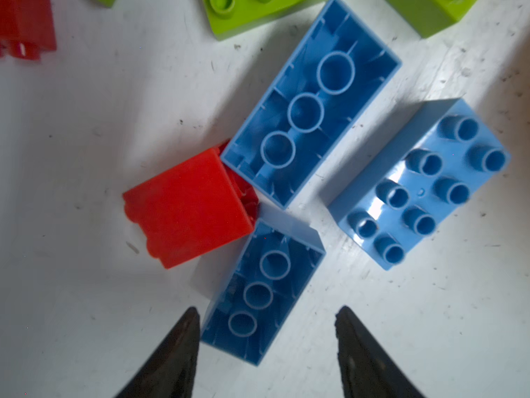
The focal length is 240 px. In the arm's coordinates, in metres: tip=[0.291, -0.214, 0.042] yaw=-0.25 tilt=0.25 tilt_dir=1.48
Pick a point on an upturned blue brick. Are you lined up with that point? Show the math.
Upturned blue brick: pixel (260, 293)
Where the gripper would land: (266, 300)
Error right in the picture ≈ -0.002 m
Error up in the picture ≈ 0.001 m
Picture right, in the arm's axes = (cos(yaw), sin(yaw)) = (cos(-0.25), sin(-0.25)) = (0.969, -0.247)
Picture up, in the arm's axes = (-sin(yaw), cos(yaw)) = (0.247, 0.969)
Move = error right * picture right + error up * picture up = -0.002 * (0.969, -0.247) + 0.001 * (0.247, 0.969) = (-0.002, 0.001) m
New position = tip + move = (0.291, -0.214) + (-0.002, 0.001) = (0.289, -0.213) m
Length of the move = sqrt((-0.002)^2 + 0.001^2) = 0.002 m
Lined up (within 0.02 m)? 0.002 < 0.02, so yes
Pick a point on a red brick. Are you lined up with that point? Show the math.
Red brick: pixel (187, 211)
Where the gripper would land: (266, 300)
Error right in the picture ≈ -0.028 m
Error up in the picture ≈ 0.041 m
Picture right, in the arm's axes = (cos(yaw), sin(yaw)) = (cos(-0.25), sin(-0.25)) = (0.969, -0.247)
Picture up, in the arm's axes = (-sin(yaw), cos(yaw)) = (0.247, 0.969)
Move = error right * picture right + error up * picture up = -0.028 * (0.969, -0.247) + 0.041 * (0.247, 0.969) = (-0.017, 0.047) m
New position = tip + move = (0.291, -0.214) + (-0.017, 0.047) = (0.274, -0.167) m
Length of the move = sqrt((-0.017)^2 + 0.047^2) = 0.050 m
Lined up (within 0.02 m)? 0.050 >= 0.02, so no
